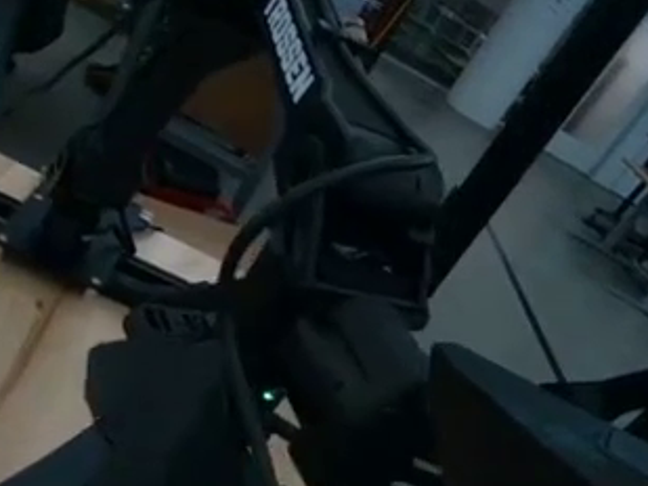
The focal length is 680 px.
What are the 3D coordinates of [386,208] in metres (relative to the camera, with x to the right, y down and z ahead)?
(0.029, -0.016, 0.330)

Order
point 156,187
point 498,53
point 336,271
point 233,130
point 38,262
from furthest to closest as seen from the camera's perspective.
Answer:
point 498,53 > point 233,130 > point 156,187 > point 38,262 > point 336,271

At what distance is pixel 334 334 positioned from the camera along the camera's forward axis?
1.059 ft

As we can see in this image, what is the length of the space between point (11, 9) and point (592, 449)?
2732 mm

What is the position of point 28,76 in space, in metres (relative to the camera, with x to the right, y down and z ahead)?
(-1.374, -0.775, 3.072)

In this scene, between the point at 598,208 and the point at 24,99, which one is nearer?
the point at 24,99

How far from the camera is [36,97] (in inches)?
117.49

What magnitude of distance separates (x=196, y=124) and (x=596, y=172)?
13.994ft

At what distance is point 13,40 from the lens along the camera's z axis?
2467mm

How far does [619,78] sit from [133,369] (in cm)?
604.3

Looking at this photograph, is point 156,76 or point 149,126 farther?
point 149,126

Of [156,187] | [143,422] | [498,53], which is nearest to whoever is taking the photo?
[143,422]

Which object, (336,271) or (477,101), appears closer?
(336,271)

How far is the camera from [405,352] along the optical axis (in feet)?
1.001

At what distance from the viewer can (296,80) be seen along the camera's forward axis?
1.235 ft

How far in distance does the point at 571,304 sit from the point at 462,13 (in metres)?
2.555

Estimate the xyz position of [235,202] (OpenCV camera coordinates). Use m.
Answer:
(-0.357, -0.163, 2.712)

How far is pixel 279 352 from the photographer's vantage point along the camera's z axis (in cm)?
33.8

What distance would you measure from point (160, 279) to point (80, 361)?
0.175 metres

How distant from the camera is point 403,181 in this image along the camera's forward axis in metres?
0.335

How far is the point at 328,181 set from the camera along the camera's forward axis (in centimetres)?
31.8

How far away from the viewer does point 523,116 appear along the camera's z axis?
2.218 feet

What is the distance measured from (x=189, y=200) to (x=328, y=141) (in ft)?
7.417
